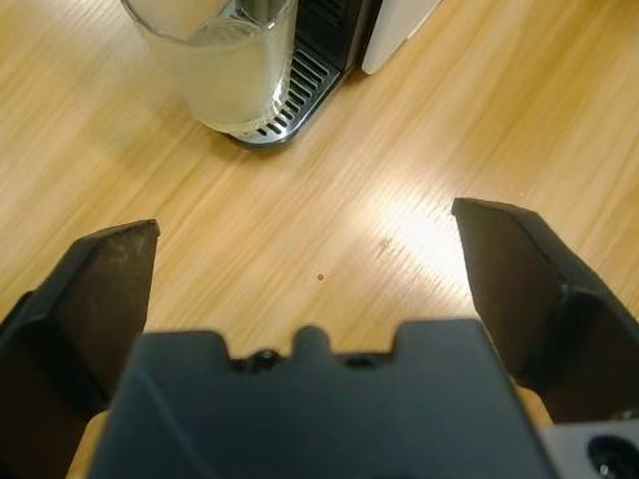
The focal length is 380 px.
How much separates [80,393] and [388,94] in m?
0.251

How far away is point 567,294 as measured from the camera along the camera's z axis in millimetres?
75

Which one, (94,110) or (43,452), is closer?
(43,452)

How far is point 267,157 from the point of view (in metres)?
0.252

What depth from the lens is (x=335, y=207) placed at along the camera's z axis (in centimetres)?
25.2

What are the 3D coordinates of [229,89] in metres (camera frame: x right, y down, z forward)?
(-0.042, -0.071, 0.180)

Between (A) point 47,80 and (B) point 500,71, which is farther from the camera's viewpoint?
(B) point 500,71

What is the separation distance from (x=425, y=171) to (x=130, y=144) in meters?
0.195

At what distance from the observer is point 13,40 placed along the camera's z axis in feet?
0.802

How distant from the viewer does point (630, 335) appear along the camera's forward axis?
0.067m

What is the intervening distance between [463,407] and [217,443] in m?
0.030

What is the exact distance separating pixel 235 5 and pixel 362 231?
0.526ft

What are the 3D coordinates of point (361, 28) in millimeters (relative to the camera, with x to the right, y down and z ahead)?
(22, -113, 208)

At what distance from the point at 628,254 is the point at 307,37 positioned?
255 millimetres

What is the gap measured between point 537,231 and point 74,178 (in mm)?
255

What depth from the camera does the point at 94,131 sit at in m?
0.242

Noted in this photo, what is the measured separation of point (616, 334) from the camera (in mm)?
70

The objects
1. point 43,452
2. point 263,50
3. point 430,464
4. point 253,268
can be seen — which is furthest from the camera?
point 253,268

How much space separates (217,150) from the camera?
9.81 inches

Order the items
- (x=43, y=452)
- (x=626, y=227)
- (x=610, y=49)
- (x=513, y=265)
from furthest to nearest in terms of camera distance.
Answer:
(x=610, y=49)
(x=626, y=227)
(x=513, y=265)
(x=43, y=452)

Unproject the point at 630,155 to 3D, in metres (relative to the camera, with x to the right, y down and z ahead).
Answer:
(0.219, -0.059, 0.279)

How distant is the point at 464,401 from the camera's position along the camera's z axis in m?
0.047

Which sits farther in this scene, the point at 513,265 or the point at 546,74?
the point at 546,74
